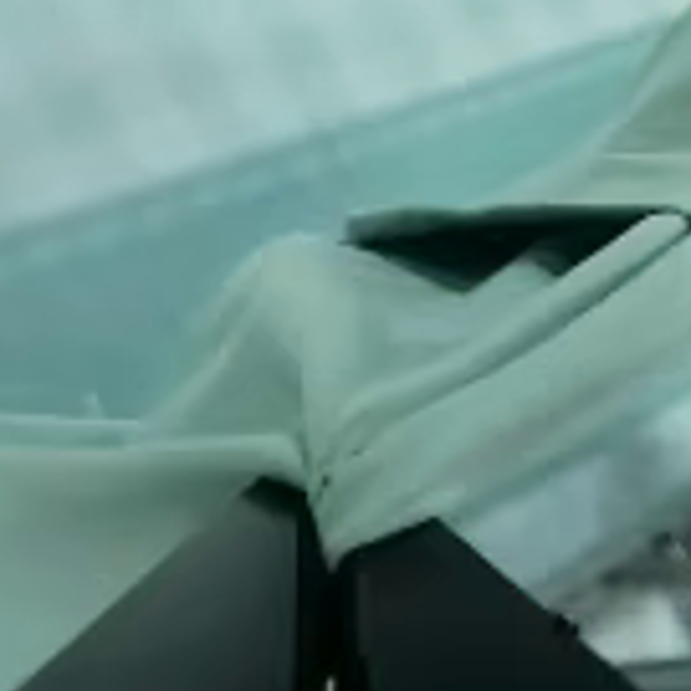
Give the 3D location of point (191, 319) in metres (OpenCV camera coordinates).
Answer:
(-0.085, -0.014, 0.685)

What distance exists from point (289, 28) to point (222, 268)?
0.607 ft

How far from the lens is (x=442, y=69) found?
2.728 ft

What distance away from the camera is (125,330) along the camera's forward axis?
2.187ft

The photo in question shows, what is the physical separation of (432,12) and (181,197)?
252 millimetres

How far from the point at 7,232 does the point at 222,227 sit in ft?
0.406

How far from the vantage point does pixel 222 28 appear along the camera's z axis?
76.9 centimetres

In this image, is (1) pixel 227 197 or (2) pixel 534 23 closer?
(1) pixel 227 197

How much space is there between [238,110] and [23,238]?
0.165 meters

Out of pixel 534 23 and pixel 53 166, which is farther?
pixel 534 23

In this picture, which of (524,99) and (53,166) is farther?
(524,99)

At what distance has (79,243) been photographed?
2.208 ft

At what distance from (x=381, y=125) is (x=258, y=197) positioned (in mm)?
110

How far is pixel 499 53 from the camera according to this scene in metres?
0.858

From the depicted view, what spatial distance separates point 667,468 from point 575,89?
281mm

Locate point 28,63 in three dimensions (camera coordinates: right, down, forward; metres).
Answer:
(-0.183, -0.162, 0.703)

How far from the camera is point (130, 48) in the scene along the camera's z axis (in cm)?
73.5

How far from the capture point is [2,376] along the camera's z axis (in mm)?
629

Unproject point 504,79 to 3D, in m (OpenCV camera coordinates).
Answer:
(0.110, -0.186, 0.851)

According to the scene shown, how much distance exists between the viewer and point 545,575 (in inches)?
28.12

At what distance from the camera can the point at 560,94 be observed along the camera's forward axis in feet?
2.848
